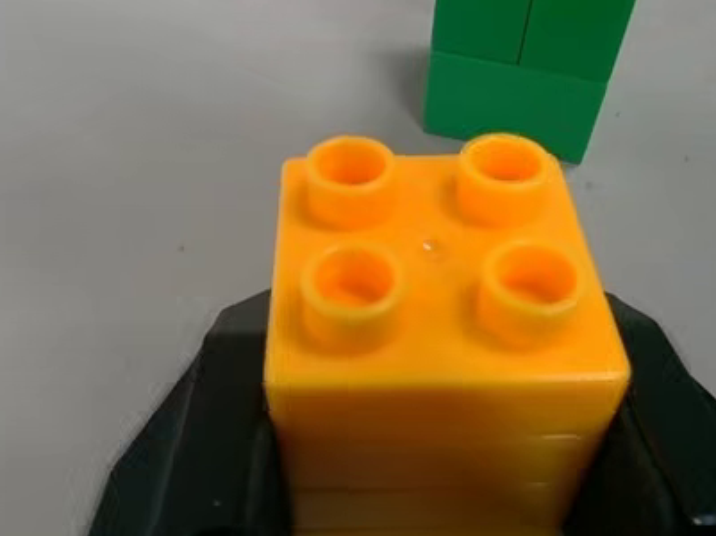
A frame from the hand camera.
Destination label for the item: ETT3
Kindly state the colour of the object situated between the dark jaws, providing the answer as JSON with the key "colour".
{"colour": "orange"}
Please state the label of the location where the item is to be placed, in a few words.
ETT3
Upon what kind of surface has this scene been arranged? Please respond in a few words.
A plain, pale grey surface.
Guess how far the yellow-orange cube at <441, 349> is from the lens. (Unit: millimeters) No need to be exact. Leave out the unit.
64
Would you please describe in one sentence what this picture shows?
An orange toy brick with four hollow studs is positioned between dark gripper jaws, with green bricks standing behind it on a pale grey surface.
